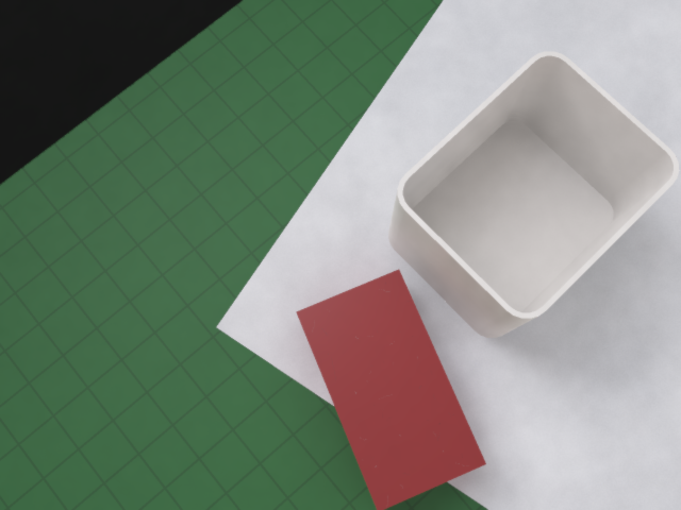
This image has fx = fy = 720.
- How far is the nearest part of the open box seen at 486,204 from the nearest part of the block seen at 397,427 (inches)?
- 0.5 inches
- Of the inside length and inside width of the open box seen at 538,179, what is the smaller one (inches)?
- 3.6 inches
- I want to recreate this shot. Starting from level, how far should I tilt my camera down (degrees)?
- 77 degrees
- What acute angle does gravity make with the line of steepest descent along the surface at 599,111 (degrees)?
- 0 degrees
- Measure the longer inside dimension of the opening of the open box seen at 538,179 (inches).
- 4.6 inches
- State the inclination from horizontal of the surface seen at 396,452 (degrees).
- 0 degrees
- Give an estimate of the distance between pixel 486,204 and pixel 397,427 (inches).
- 6.0 inches
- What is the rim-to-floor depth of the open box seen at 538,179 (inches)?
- 3.4 inches
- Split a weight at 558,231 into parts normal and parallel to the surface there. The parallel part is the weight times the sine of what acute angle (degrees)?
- 0 degrees
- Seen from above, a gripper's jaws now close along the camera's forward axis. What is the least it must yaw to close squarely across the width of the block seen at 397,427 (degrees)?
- 67 degrees
